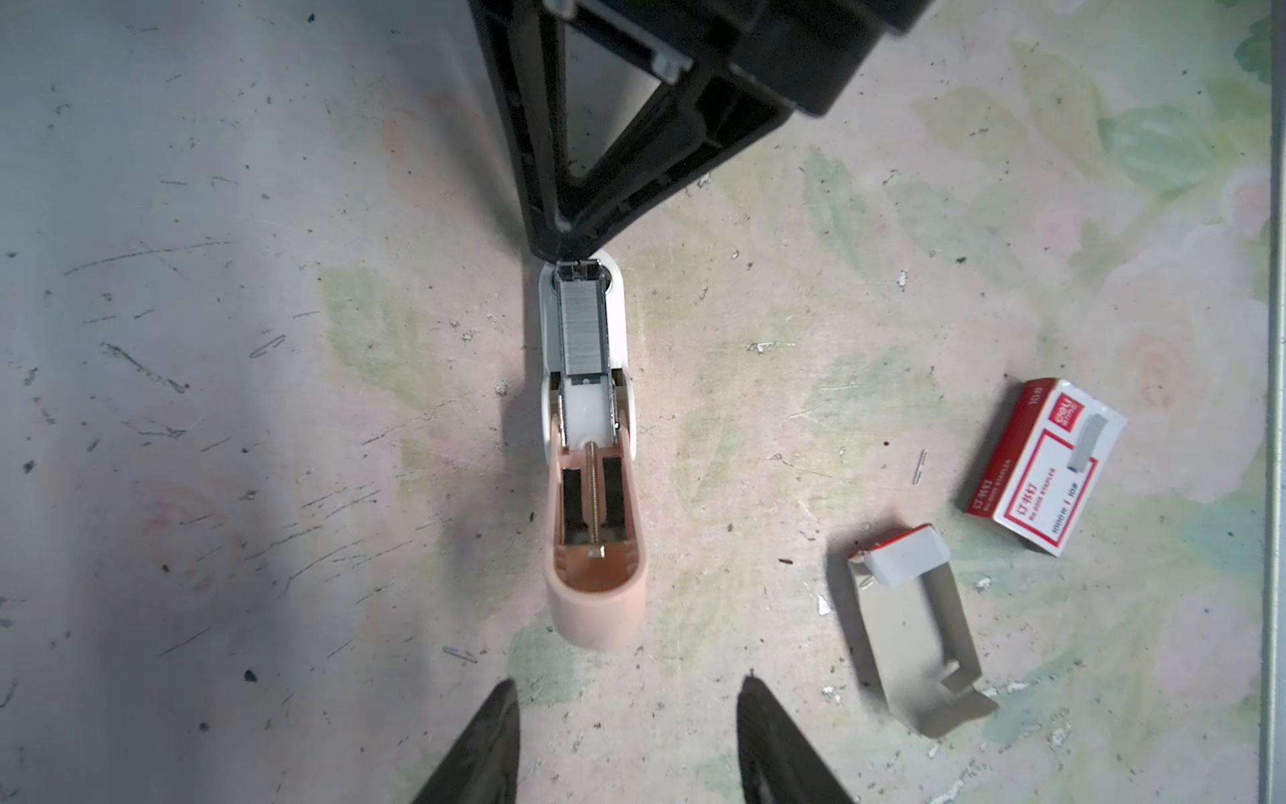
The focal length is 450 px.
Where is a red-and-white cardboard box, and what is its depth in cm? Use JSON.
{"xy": [1043, 466], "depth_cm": 15.7}
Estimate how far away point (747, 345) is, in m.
0.159
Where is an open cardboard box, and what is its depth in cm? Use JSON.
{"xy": [911, 627], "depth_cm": 17.0}
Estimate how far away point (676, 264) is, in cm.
15.5
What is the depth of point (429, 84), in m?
0.145
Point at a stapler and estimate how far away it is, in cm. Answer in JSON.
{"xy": [588, 453], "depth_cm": 12.4}
